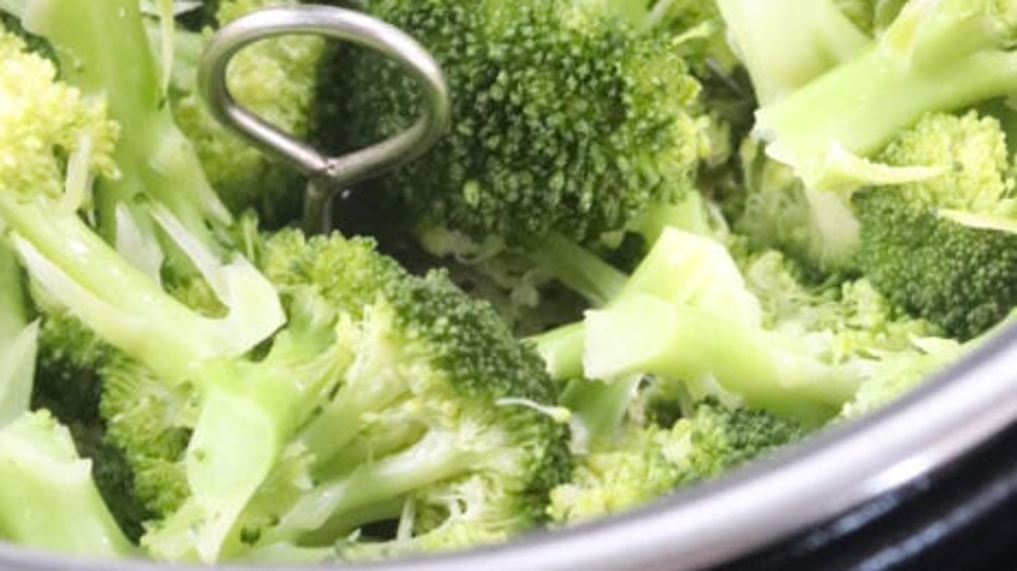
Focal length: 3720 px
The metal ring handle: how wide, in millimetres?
32 mm.

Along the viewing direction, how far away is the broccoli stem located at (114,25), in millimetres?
491 mm.

